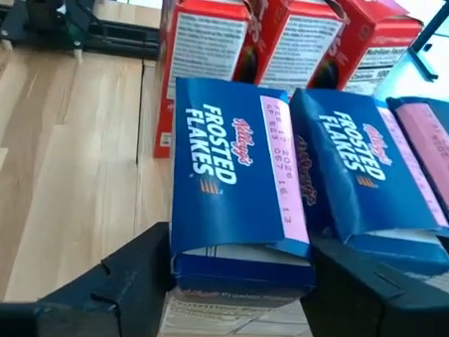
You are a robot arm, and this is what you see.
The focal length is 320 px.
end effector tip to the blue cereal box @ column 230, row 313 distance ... 3.0 cm
